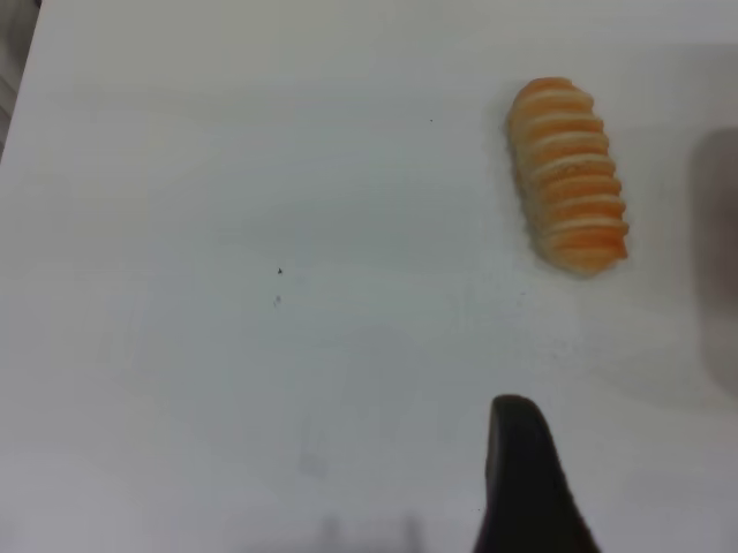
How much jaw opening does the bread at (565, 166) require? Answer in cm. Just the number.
6.3
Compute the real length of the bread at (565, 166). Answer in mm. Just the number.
148
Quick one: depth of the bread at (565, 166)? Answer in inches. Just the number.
18.7
